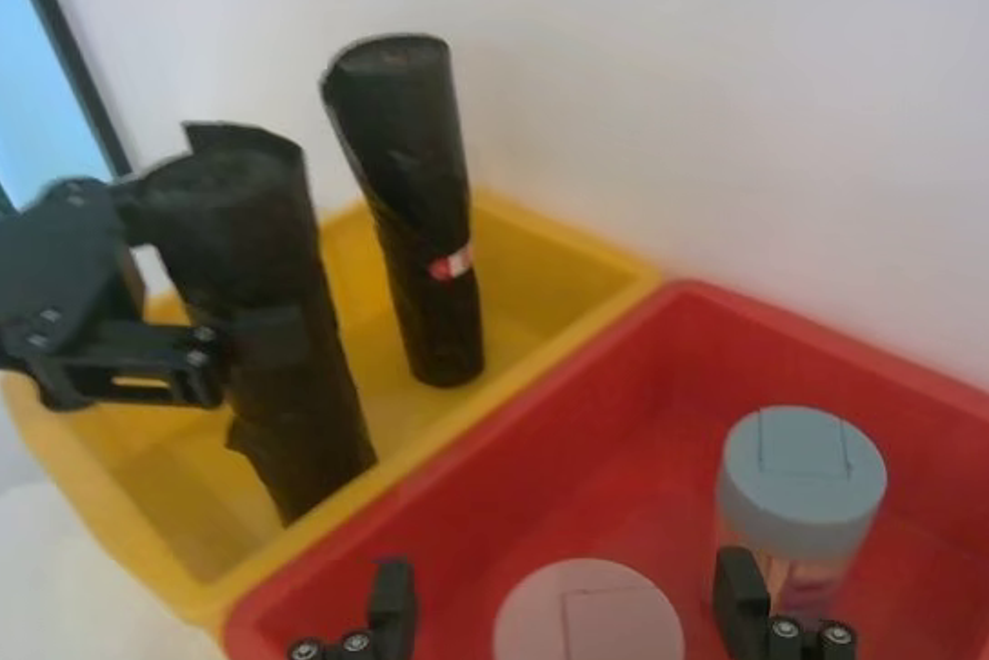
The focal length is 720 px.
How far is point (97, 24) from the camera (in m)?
0.606
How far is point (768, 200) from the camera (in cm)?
28.8
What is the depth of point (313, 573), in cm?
21.8
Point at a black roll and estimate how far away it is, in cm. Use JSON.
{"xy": [388, 90], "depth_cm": 26.3}
